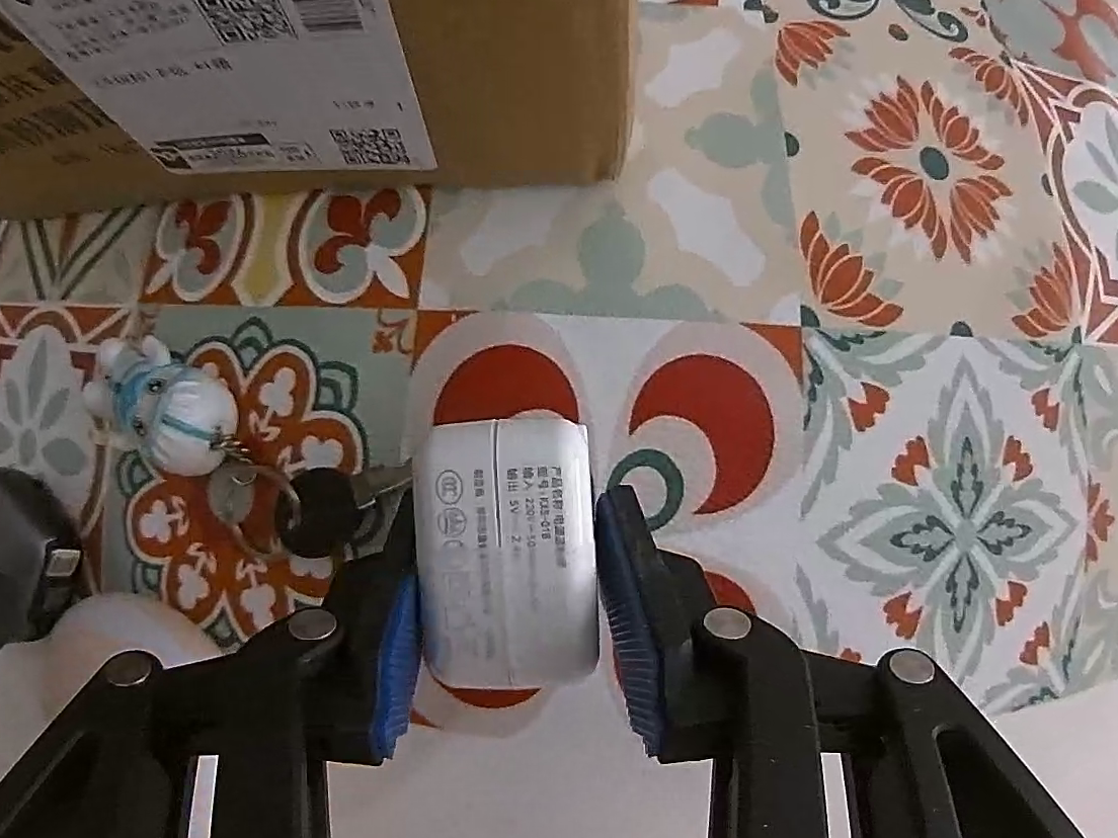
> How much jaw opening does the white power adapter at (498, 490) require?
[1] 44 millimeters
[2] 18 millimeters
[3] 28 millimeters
3
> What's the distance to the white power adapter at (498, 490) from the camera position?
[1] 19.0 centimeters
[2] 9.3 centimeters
2
